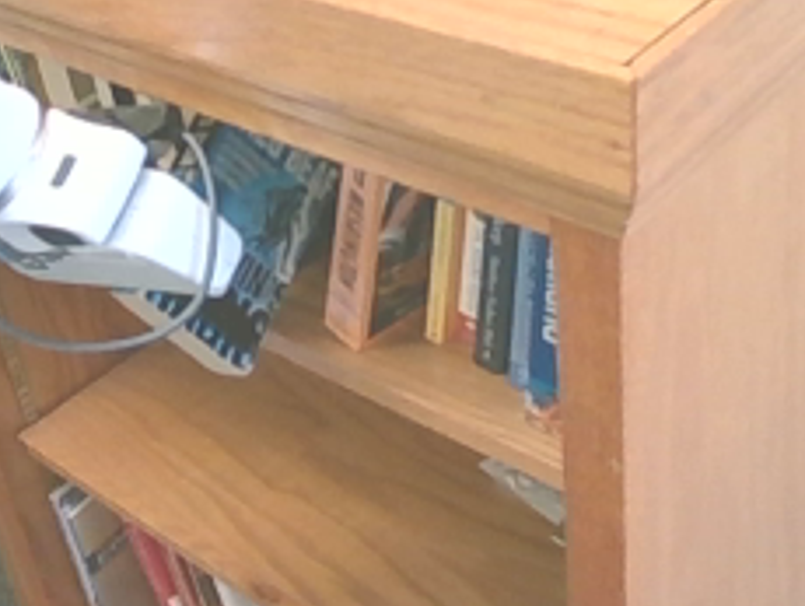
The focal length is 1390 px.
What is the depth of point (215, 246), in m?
0.76
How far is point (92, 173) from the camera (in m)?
0.74
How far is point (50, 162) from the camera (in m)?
0.75
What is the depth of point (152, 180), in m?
0.75
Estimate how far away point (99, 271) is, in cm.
82.4
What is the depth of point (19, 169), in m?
0.74
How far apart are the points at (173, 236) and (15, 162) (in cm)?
9.3
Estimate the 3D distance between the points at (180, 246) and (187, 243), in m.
0.005
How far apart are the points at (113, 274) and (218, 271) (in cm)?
8.5
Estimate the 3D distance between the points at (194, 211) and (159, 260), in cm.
3.4
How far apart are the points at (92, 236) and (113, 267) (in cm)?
8.3
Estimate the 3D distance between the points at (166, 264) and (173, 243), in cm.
1.2
